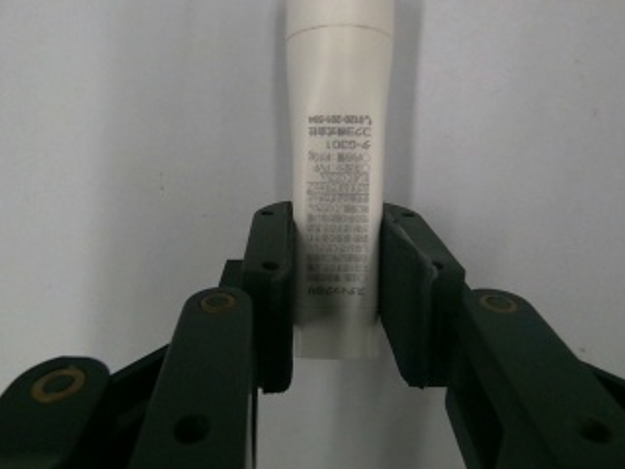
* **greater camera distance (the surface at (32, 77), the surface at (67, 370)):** the surface at (32, 77)
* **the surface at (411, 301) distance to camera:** 8.1 centimetres
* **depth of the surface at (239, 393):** 5.3 centimetres
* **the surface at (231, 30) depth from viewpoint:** 11.4 centimetres
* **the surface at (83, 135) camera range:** 12.1 centimetres
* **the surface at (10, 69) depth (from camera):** 12.2 centimetres
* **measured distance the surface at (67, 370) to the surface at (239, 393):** 2.6 centimetres
